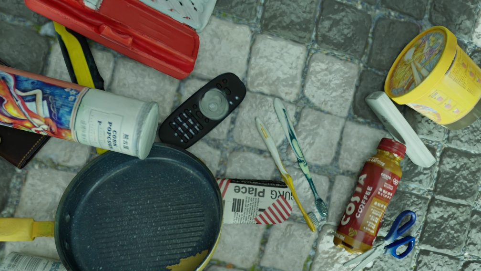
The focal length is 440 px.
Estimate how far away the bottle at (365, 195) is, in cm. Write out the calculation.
Edges: (396, 140), (348, 252)
Actual size ≈ 17.9 cm
Apparent size = √((396 - 348)² + (252 - 140)²) = 122 px
Depth = focal length × actual size / apparent size = 440 × 17.9 / 122 = 64.6 cm
